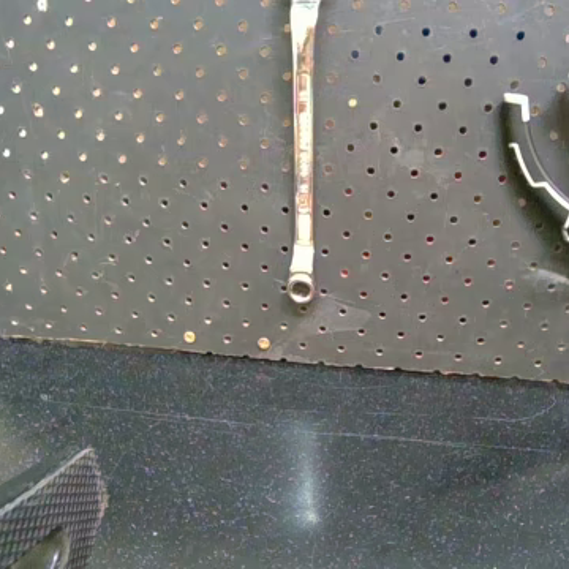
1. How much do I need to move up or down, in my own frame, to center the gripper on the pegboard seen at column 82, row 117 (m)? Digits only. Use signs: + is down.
-0.026
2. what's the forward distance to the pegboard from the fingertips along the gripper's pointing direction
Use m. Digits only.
0.248
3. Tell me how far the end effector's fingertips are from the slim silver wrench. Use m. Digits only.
0.228
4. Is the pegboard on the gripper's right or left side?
left
